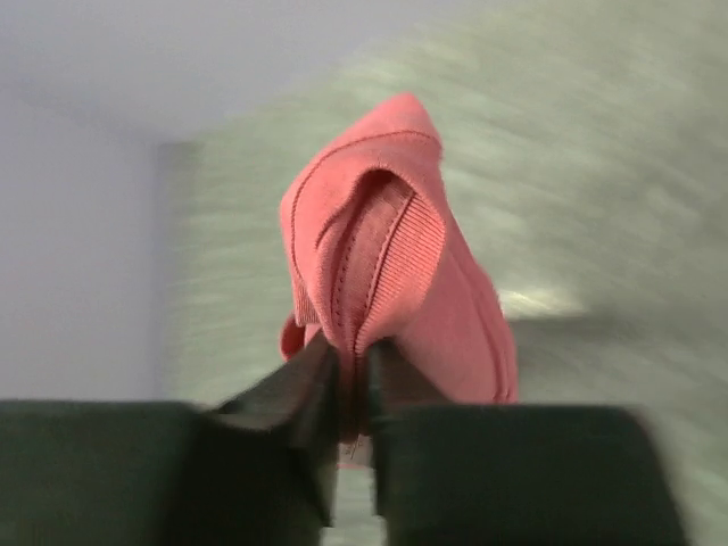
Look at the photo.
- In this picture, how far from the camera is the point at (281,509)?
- 6.5 cm.
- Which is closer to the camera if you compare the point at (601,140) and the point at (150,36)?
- The point at (601,140).
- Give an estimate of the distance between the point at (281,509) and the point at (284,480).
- 0.7 cm.
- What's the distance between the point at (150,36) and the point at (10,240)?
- 36.7 cm.
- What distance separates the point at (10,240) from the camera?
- 64.8 cm.
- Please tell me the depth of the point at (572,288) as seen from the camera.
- 40.2 cm.
